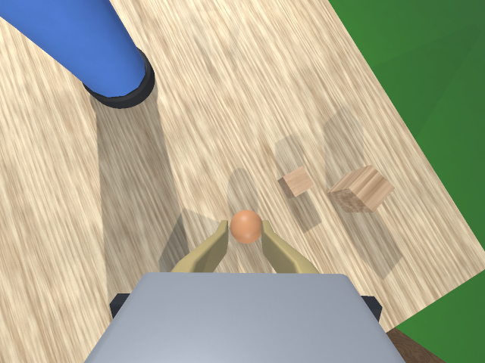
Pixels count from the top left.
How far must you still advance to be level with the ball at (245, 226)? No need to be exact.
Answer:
Estimated 7 centimetres.
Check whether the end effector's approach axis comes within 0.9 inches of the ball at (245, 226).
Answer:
No.
